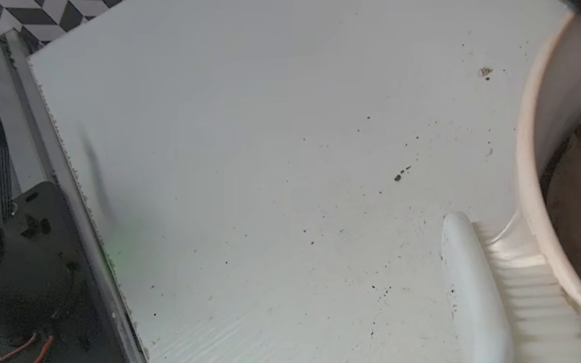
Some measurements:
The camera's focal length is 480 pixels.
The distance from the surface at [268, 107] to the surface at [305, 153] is 6 centimetres.
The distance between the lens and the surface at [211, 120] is 45 centimetres.
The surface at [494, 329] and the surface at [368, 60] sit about 35 centimetres from each other.
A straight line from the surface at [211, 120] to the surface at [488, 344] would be 38 centimetres long.
